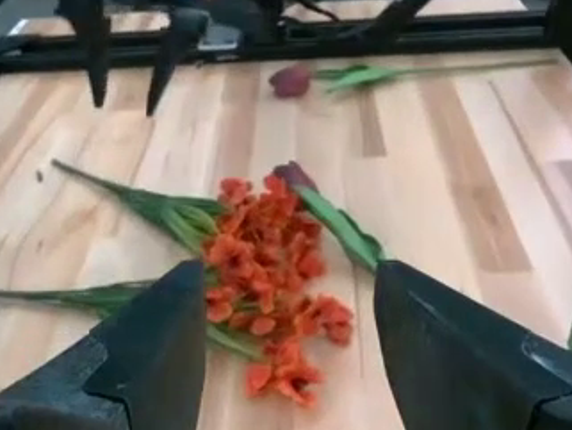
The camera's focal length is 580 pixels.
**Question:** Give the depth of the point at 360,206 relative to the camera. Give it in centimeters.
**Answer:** around 51.1 cm

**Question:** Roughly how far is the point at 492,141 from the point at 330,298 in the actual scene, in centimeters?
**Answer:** around 27.6 cm

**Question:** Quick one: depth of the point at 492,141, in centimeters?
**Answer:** around 57.7 cm

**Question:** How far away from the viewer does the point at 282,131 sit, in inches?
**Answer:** around 23.8 in

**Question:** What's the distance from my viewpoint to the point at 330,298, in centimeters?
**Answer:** around 40.2 cm

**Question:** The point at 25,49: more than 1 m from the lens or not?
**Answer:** nope

